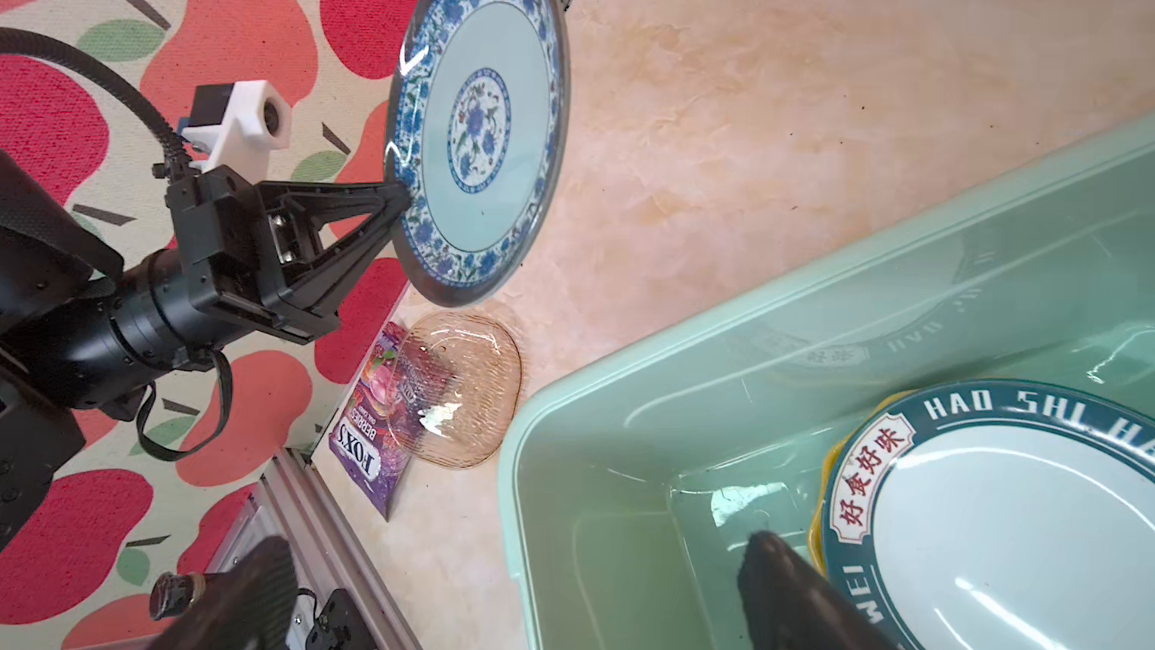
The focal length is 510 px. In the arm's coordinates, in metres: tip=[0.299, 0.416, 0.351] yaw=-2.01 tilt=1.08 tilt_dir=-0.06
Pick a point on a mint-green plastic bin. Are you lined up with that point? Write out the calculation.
Mint-green plastic bin: at (1064, 279)
Spot straight below the gripper: (790, 560)
Offset right in the image ~ 0.156 m
Offset up in the image ~ 0.104 m
Image right, in the arm's axes = (cos(yaw), sin(yaw)) = (cos(-2.01), sin(-2.01)) = (-0.425, -0.905)
Image up, in the arm's axes = (-sin(yaw), cos(yaw)) = (0.905, -0.425)
Move = offset right * image right + offset up * image up = 0.156 * (-0.425, -0.905) + 0.104 * (0.905, -0.425) = (0.028, -0.185) m
New position = tip + move = (0.299, 0.416) + (0.028, -0.185) = (0.327, 0.231) m
Distance to move = sqrt(0.028**2 + (-0.185)**2) = 0.187 m
Lined up (within 0.02 m)? 0.187 >= 0.02, so no
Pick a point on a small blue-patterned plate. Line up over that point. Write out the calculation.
Small blue-patterned plate: at (480, 80)
Spot straight below the gripper: (790, 560)
Offset right in the image ~ -0.047 m
Offset up in the image ~ 0.187 m
Image right, in the arm's axes = (cos(yaw), sin(yaw)) = (cos(-2.01), sin(-2.01)) = (-0.425, -0.905)
Image up, in the arm's axes = (-sin(yaw), cos(yaw)) = (0.905, -0.425)
Move = offset right * image right + offset up * image up = -0.047 * (-0.425, -0.905) + 0.187 * (0.905, -0.425) = (0.189, -0.037) m
New position = tip + move = (0.299, 0.416) + (0.189, -0.037) = (0.488, 0.379) m
Distance to move = sqrt(0.189**2 + (-0.037)**2) = 0.193 m
Lined up before the move (within 0.02 m)? 0.193 >= 0.02, so no
